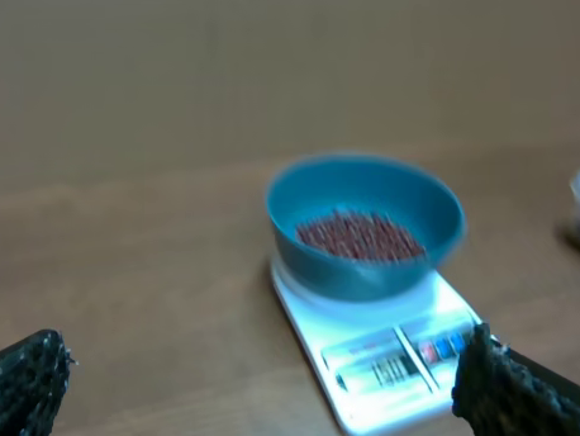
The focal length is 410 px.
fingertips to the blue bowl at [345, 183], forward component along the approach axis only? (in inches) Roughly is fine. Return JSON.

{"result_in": 13}

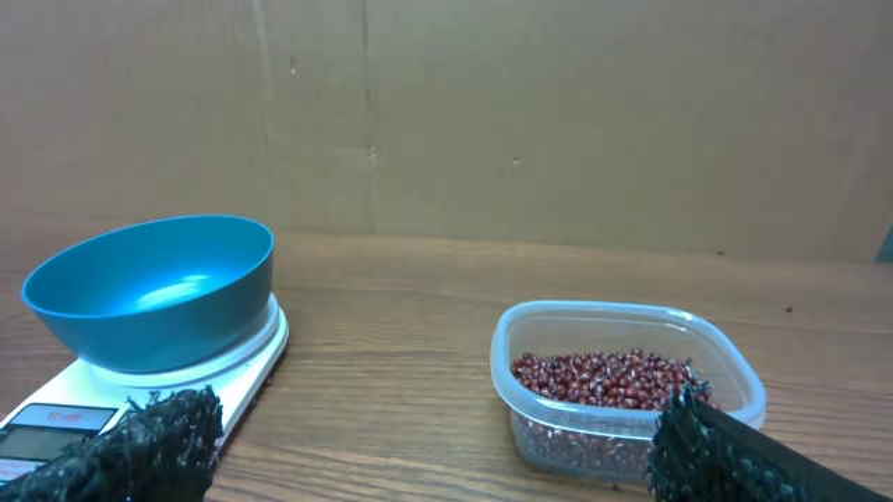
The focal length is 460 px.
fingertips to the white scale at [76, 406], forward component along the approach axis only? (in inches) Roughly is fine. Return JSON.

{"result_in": 7}

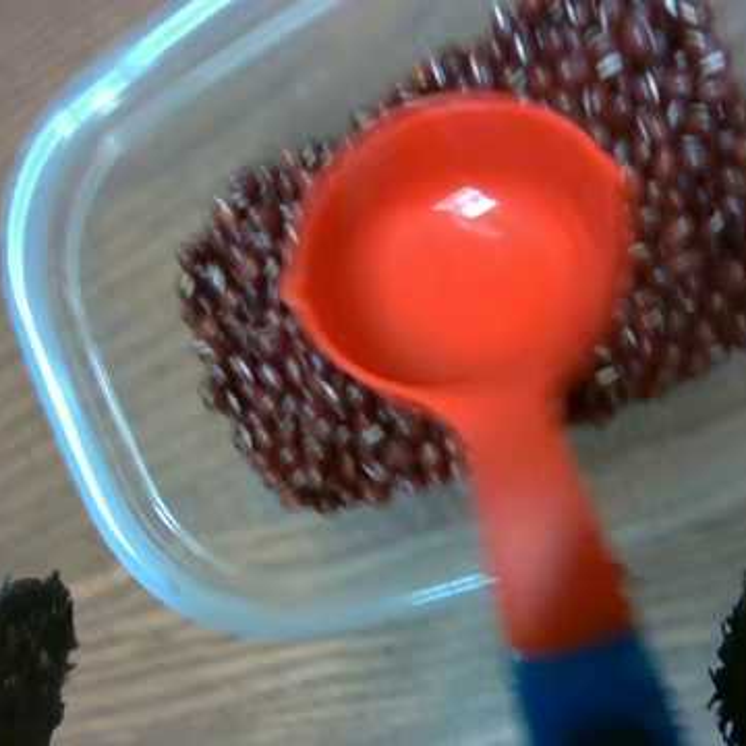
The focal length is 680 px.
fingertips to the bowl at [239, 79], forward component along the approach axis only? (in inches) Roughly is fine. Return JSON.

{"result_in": 6}

